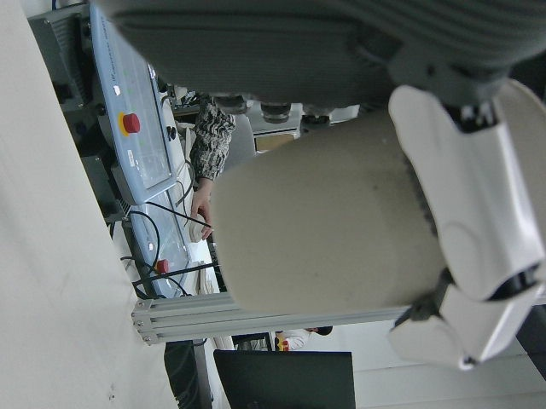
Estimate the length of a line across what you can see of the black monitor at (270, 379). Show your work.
Physical span: about 31.6 cm
Edges: (221, 379), (352, 379)
Span in pixels = 352 - 221 = 131 px
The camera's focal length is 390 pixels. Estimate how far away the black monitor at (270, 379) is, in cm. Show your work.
Distance = focal length * physical span / span in pixels = 390 * 31.6 / 131 = 94.1 cm
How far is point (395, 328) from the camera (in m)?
0.12
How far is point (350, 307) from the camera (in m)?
0.12
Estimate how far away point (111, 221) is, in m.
0.64
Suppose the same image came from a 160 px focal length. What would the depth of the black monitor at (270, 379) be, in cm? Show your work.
Distance = focal length * physical span / span in pixels = 160 * 31.6 / 131 = 38.6 cm
